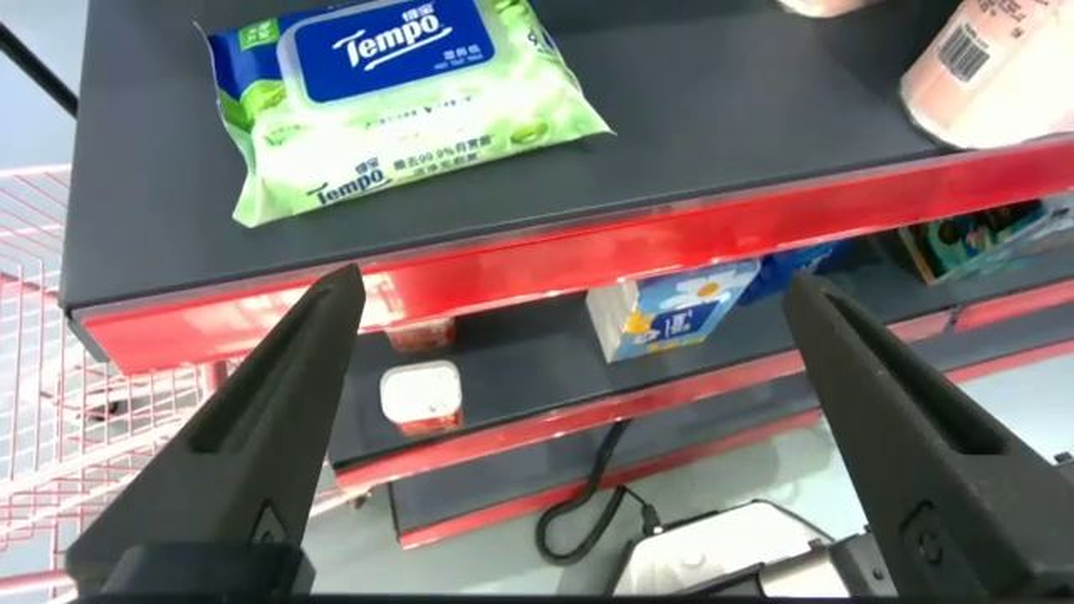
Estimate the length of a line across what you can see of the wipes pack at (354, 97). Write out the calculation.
Actual size ≈ 17.6 cm
Edges: (228, 131), (553, 44)
Apparent size = √((553 − 228)² + (131 − 44)²) = 336 px
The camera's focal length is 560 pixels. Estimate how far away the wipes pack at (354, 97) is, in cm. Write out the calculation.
Distance = focal length × actual size ÷ apparent size = 560 × 17.6 ÷ 336 = 29.3 cm
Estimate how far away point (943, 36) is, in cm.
33.5
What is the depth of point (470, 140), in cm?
28.8
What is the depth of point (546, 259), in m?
0.310
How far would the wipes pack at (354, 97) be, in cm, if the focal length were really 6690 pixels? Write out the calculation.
Distance = focal length × actual size ÷ apparent size = 6690 × 17.6 ÷ 336 = 350.4 cm
